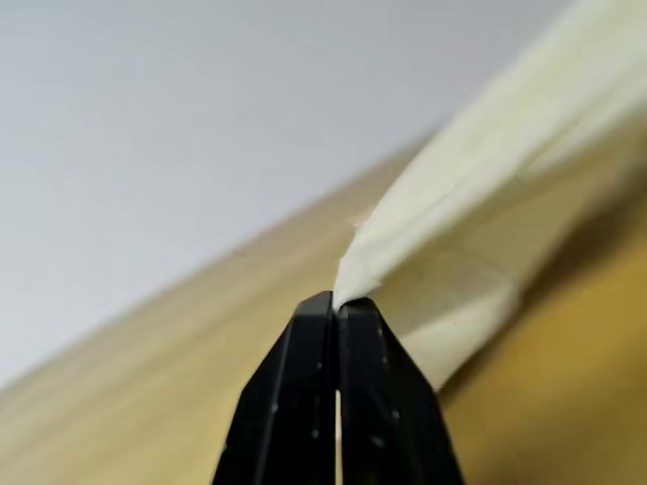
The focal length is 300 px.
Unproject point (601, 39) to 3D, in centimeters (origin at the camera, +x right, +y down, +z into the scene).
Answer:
(14.8, -12.1, 16.3)

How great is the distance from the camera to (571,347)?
14.8cm

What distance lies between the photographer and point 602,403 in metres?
0.129

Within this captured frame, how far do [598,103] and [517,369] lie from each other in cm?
13.0

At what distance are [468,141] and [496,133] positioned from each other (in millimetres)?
13

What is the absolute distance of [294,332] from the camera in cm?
7.2

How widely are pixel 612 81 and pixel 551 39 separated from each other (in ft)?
0.190

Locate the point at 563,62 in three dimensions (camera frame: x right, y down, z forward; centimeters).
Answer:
(12.8, -10.9, 16.7)

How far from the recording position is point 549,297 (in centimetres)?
16.6

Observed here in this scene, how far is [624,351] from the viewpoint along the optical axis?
141 mm

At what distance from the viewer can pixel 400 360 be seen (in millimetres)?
66

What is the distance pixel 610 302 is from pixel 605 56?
129 mm

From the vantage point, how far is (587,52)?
163mm

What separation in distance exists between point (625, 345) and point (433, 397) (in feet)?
0.477

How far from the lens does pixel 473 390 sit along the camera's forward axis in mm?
146

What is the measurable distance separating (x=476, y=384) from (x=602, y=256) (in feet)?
0.349

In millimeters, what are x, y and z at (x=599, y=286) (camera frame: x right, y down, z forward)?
(142, 14, 161)

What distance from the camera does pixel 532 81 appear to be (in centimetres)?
17.0
